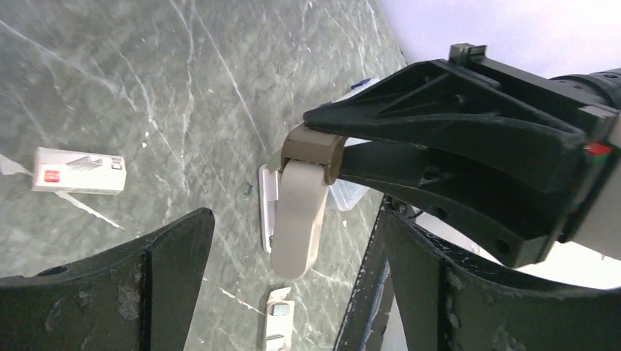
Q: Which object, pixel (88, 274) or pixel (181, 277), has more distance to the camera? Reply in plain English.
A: I think pixel (181, 277).
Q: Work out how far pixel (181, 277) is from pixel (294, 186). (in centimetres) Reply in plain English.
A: About 7.0 centimetres apart.
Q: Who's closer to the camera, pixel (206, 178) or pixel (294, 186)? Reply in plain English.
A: Pixel (294, 186) is nearer the lens.
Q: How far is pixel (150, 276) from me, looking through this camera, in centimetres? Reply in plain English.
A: Maybe 9.1 centimetres.
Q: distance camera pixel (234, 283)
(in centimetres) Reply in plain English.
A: 33.9 centimetres, roughly.
